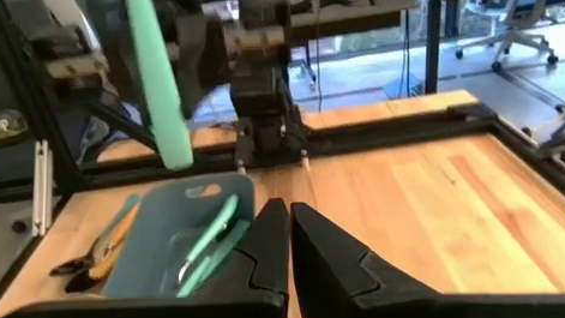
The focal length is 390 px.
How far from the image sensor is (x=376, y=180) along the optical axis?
0.588m

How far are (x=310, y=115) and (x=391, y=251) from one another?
1.329 ft

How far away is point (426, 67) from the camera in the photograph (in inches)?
104.18

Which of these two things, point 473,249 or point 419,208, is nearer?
point 473,249

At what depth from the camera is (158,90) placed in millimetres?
219

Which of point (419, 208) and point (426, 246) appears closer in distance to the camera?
point (426, 246)

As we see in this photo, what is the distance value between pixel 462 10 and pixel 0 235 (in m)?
3.795

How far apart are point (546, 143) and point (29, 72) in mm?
762

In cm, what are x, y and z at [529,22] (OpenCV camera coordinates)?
(186.6, -103.7, 300.0)

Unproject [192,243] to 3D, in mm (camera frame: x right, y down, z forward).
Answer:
(-119, 110, 507)

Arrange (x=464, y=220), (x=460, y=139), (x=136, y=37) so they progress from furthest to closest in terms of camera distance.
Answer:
(x=460, y=139) → (x=464, y=220) → (x=136, y=37)

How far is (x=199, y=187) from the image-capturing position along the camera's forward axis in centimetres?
51.6

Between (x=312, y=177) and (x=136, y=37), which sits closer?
(x=136, y=37)

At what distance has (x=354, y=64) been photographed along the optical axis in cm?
346.7

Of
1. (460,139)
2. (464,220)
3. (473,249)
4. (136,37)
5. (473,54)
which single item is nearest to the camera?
(136,37)

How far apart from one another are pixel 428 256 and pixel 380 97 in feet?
8.214

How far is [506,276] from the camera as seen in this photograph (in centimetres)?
41.6

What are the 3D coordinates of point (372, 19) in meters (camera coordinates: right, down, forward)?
(0.222, -0.346, 0.967)

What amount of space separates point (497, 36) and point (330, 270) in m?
3.781

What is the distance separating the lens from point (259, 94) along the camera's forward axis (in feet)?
1.911

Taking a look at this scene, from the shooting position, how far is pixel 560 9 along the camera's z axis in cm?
328.0

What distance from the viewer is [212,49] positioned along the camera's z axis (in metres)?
0.272

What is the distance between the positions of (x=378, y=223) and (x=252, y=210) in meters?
0.162
